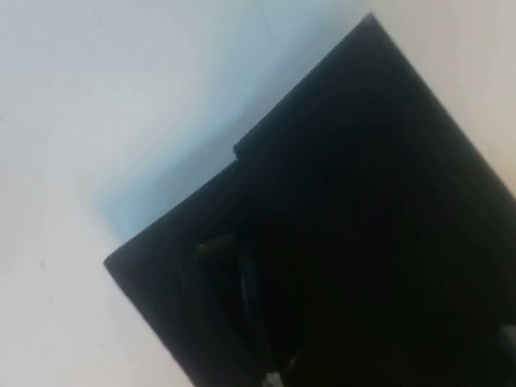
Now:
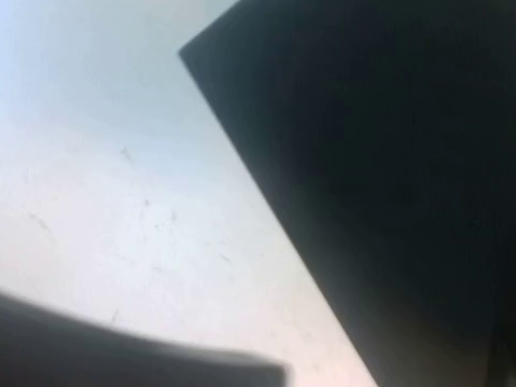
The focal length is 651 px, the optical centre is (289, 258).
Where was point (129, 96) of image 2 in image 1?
[58, 217]
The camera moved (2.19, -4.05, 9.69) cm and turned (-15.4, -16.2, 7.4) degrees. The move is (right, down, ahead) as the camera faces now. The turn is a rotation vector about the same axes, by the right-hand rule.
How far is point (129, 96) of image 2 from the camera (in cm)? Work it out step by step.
Same point in image 1: (58, 217)
Lens distortion: small
With the camera's turn undone = (58, 217) rotated by (15.4, 16.2, -7.4) degrees = (231, 60)
Parallax in x = 231 - 129 = 102 px
Pixels from centre = 231 - 289 = -58 px
Depth = (focal length × move right - pixels from centre × move ahead) / parallax = (651 × 2.19 - (-58) × 9.69) / 102 = (1425.69 - (-562.02)) / 102 = 1987.71 / 102 = 19.5 cm
